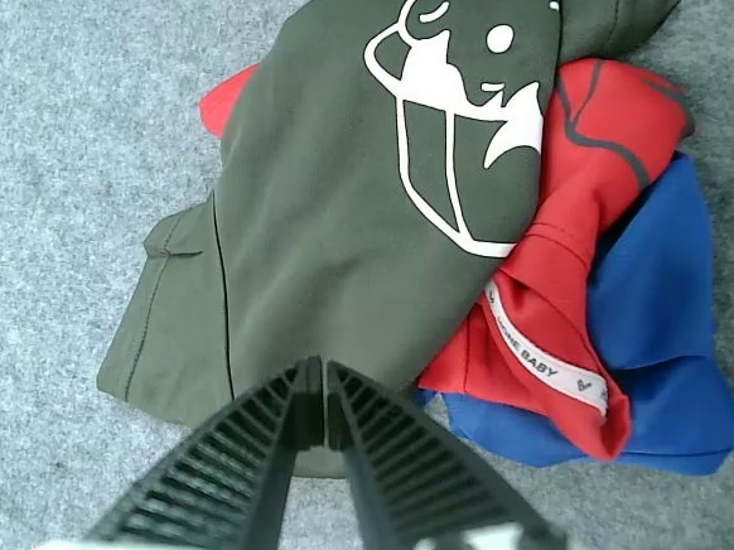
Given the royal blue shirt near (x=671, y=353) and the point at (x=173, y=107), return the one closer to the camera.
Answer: The royal blue shirt near (x=671, y=353).
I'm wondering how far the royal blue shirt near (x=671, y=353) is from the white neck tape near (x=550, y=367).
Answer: 4.7cm.
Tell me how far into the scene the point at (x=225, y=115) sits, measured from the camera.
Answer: 27.6cm.
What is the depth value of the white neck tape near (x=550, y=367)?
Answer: 18.6cm.
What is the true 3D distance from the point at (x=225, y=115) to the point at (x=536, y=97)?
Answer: 14.8cm.
